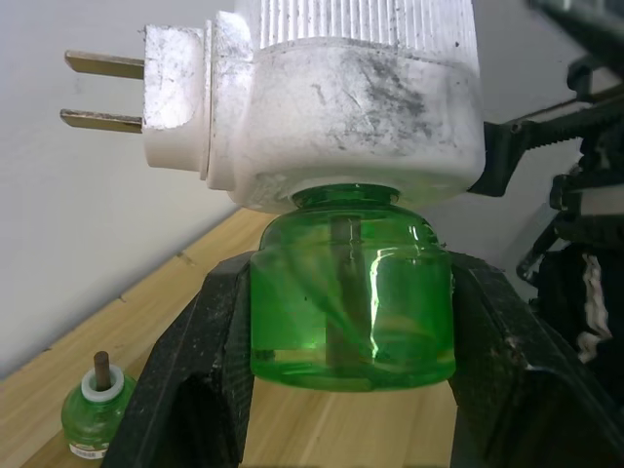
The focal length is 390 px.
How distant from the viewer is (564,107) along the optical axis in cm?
11.8

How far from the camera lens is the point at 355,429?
0.934ft

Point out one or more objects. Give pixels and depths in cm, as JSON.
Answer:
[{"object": "white mosquito repellent heater", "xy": [342, 107], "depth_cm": 6.5}, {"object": "liquid bottle", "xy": [352, 292], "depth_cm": 6.9}]

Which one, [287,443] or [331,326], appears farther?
[287,443]

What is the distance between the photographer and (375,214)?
0.073 meters

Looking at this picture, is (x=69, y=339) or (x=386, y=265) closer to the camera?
(x=386, y=265)

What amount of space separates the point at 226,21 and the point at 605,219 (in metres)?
0.110

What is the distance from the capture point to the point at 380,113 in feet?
0.217

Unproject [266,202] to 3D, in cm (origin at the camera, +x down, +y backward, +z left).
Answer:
(-0.6, -8.7, 1.0)

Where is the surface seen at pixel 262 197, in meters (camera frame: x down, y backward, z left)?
(-0.007, -0.084, 0.011)

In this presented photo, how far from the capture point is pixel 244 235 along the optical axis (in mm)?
430

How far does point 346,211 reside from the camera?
7.3 centimetres

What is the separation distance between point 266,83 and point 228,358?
48 millimetres

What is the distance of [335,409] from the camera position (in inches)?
11.49

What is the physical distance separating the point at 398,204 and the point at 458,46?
34mm

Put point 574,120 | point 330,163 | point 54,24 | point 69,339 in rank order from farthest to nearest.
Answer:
point 69,339 > point 54,24 > point 574,120 > point 330,163

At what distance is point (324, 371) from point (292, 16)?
64mm

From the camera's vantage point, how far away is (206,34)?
7.3 centimetres
